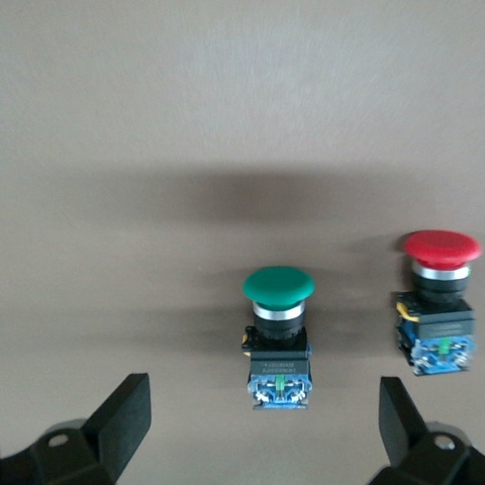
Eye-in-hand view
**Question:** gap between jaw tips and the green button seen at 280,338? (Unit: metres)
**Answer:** 0.053 metres

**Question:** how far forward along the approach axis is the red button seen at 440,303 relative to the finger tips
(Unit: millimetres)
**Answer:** 52 millimetres

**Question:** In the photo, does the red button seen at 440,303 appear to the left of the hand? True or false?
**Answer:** False

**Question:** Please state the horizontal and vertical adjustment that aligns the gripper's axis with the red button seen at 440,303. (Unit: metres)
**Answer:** 0.091 metres to the right, then 0.021 metres up

